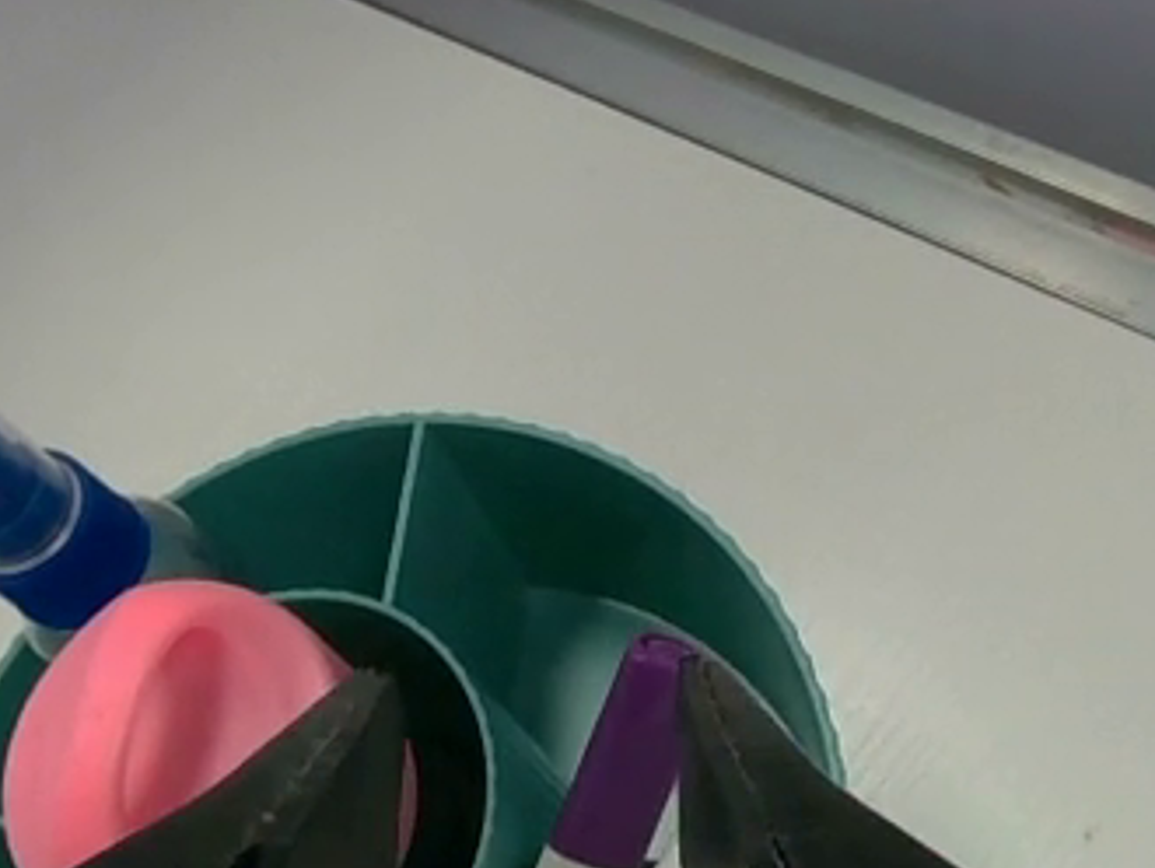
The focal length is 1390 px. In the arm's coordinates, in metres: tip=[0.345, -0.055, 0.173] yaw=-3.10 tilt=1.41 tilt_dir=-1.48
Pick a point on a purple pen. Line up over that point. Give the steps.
Purple pen: pixel (596, 848)
Where the gripper would land: (607, 792)
Gap right in the picture: about -0.002 m
Gap up in the picture: about -0.006 m
Picture right, in the arm's axes = (cos(yaw), sin(yaw)) = (cos(-3.10), sin(-3.10)) = (-0.999, -0.042)
Picture up, in the arm's axes = (-sin(yaw), cos(yaw)) = (0.042, -0.999)
Move = gap right * picture right + gap up * picture up = -0.002 * (-0.999, -0.042) + (-0.006) * (0.042, -0.999) = (0.002, 0.006) m
Goal = tip + move = (0.345, -0.055) + (0.002, 0.006) = (0.347, -0.049) m
Length of the move = sqrt(0.002^2 + 0.006^2) = 0.006 m
Lined up to begin with (within 0.02 m)? 0.006 < 0.02, so yes
